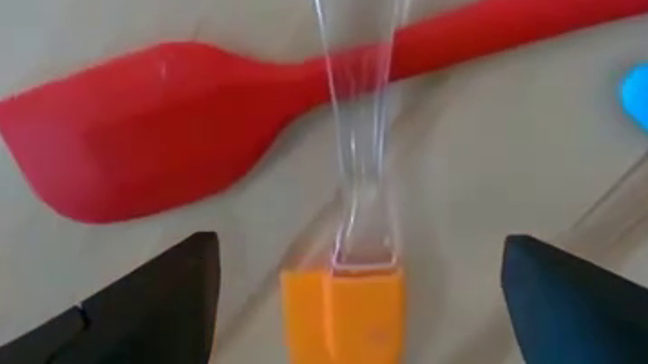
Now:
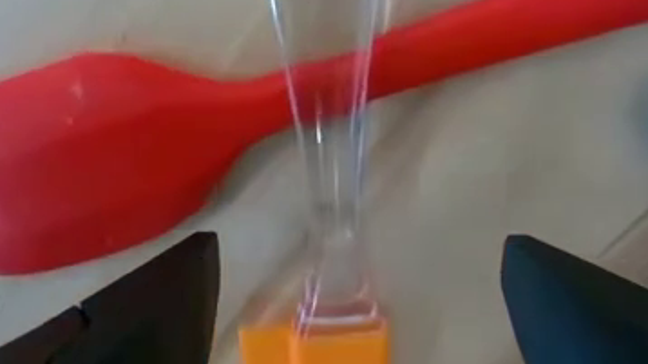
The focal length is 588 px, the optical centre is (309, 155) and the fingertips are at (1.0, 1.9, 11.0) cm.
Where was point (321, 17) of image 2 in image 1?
[353, 17]
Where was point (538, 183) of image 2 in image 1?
[529, 152]
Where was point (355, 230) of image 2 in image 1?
[378, 188]
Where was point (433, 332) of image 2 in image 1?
[443, 280]
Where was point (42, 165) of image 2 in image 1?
[131, 132]
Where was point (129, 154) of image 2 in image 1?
[199, 123]
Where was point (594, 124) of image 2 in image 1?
[573, 103]
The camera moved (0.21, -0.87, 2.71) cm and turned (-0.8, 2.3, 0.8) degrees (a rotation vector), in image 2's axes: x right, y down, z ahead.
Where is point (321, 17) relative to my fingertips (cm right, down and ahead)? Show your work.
Match in image 1: (353, 17)
Lens distortion: small
Corrected for the turn = (353, 17) rotated by (0.8, -2.3, -0.8) degrees = (327, 8)
Parallax in y = 8 - 17 = -9 px, too small to triangulate
Depth ~ 9.9 cm
Right of the camera = (x - centre x) * depth / focal length = (321 - 309) * 9.9 / 588 = 0.2 cm
Down from the camera = (y - centre y) * depth / focal length = (17 - 155) * 9.9 / 588 = -2.3 cm
From the fingertips = (right, down, depth) - fingertips = (0.2, -2.3, 9.9) - (1.0, 1.9, 11.0) = (-0.8, -4.2, -1.1) cm
Between the fingers? no
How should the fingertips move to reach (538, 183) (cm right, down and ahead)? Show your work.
Match in image 1: (529, 152)
Lens distortion: small
Corrected for the turn = (529, 152) rotated by (0.8, -2.3, -0.8) degrees = (502, 141)
Parallax in y = 141 - 183 = -42 px
Pixels from centre = 141 - 155 = -14 px
Depth = (focal length * move down - pixels from centre * move ahead) / parallax = (588 * (-0.87) - (-14) * 2.71) / (-42) = (-511.56 - (-37.94)) / (-42) = -473.62 / (-42) = 11.3 cm
Right of the camera = (x - centre x) * depth / focal length = (538 - 309) * 11.3 / 588 = 4.4 cm
Down from the camera = (y - centre y) * depth / focal length = (183 - 155) * 11.3 / 588 = 0.5 cm
From the fingertips = (right, down, depth) - fingertips = (4.4, 0.5, 11.3) - (1.0, 1.9, 11.0) = (3.4, -1.4, 0.3) cm
Between the fingers? maybe
